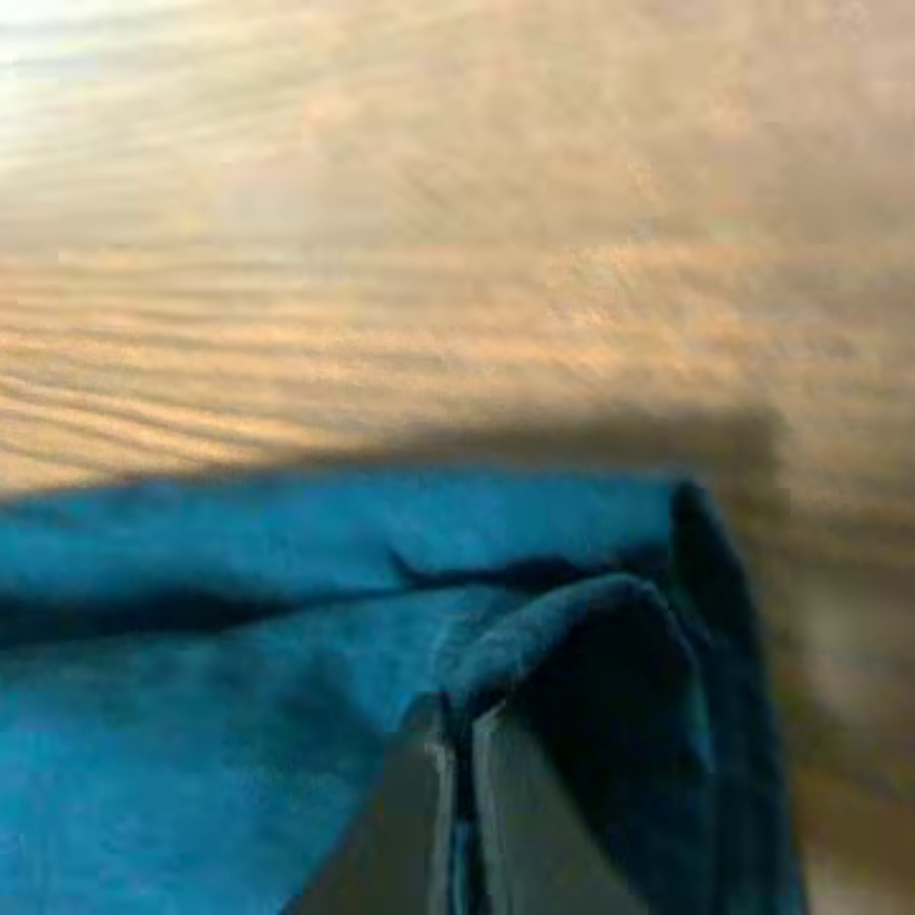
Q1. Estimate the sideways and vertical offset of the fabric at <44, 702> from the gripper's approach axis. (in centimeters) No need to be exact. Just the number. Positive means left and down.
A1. +9, +5

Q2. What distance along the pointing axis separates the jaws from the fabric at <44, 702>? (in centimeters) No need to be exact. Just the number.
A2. 6

